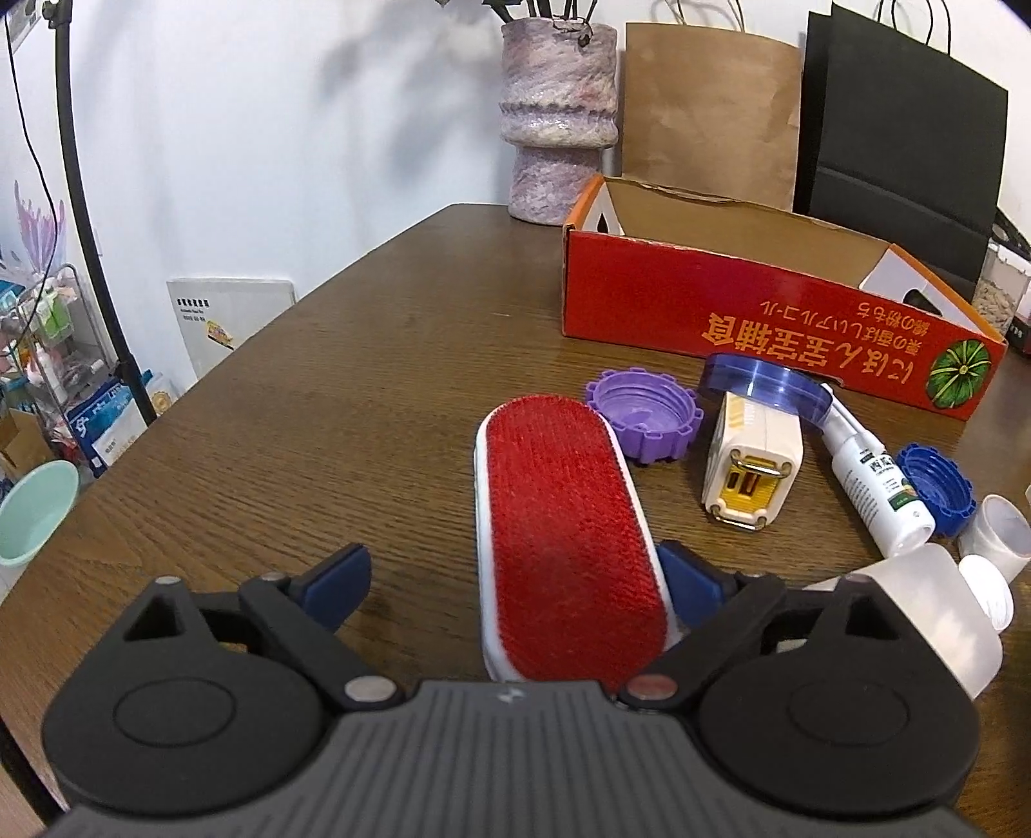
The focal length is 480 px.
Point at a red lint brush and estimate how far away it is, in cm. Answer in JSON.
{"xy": [568, 535], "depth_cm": 13.7}
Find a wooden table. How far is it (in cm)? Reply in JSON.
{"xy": [361, 387], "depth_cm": 25.1}
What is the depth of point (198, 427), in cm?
22.4
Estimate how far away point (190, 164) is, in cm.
66.9
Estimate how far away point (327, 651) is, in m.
0.067
